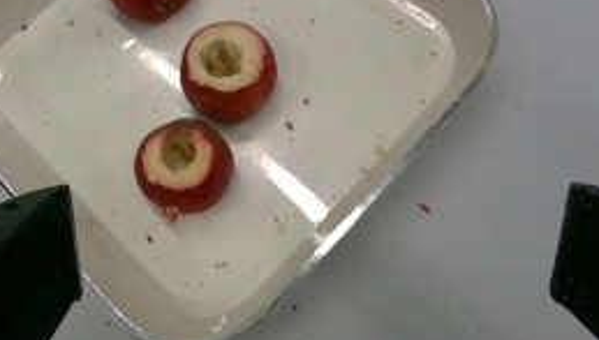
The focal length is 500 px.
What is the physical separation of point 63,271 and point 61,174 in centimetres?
9.5

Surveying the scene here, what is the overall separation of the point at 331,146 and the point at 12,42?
12.7 centimetres

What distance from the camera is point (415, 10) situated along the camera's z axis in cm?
18.0

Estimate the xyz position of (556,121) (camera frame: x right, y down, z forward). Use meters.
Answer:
(0.083, -0.016, 0.169)

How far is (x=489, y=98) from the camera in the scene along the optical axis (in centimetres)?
17.2

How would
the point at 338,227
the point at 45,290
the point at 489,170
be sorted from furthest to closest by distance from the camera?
the point at 489,170 > the point at 338,227 > the point at 45,290

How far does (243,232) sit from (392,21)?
9.0 cm

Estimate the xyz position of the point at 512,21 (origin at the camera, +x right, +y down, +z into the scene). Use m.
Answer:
(0.075, -0.052, 0.181)

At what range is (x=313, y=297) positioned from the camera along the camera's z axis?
0.152 meters

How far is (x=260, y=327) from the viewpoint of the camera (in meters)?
0.150

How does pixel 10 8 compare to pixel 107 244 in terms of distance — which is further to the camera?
pixel 10 8

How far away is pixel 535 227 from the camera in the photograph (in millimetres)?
157

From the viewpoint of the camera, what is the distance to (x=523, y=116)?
0.170 meters

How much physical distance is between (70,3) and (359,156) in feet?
0.410

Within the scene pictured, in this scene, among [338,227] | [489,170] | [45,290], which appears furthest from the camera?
[489,170]

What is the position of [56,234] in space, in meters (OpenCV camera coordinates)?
(-0.039, 0.010, 0.079)

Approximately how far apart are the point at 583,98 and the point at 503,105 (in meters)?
0.026

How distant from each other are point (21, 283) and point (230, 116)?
97mm

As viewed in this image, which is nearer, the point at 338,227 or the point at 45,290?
the point at 45,290

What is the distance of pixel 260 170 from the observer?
0.162 meters

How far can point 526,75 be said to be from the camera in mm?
174

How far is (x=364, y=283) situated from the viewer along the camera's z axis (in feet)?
0.503

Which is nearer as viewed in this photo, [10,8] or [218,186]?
[218,186]
